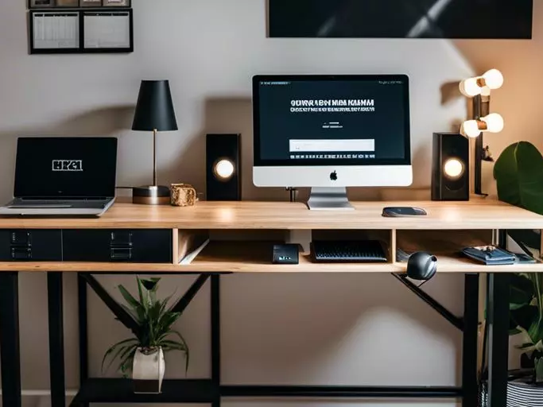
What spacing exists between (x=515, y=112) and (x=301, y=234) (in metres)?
0.96

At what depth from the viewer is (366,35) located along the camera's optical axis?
300 centimetres

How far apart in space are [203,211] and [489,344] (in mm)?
1037

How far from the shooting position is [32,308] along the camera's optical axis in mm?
3174

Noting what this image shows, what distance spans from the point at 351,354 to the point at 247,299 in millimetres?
479

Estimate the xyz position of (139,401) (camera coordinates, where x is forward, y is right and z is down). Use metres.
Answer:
(2.97, -0.50, 0.75)

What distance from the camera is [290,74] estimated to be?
3.00 metres

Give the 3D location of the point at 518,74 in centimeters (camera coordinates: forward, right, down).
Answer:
(303, 95, -50)

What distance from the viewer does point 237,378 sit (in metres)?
3.19

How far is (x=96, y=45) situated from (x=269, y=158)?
0.84m

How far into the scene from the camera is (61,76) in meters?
3.04

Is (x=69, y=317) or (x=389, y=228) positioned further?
(x=69, y=317)

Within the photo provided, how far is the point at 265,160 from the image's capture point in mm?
2768

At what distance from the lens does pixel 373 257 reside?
8.05 ft

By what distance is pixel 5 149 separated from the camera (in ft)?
10.1

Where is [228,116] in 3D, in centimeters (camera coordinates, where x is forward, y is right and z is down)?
(305, -17, -34)

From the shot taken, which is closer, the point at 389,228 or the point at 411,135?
the point at 389,228

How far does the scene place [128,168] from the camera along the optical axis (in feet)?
10.1

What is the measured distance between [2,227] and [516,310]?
1841 mm

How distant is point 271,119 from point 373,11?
61 centimetres

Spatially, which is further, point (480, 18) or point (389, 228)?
point (480, 18)
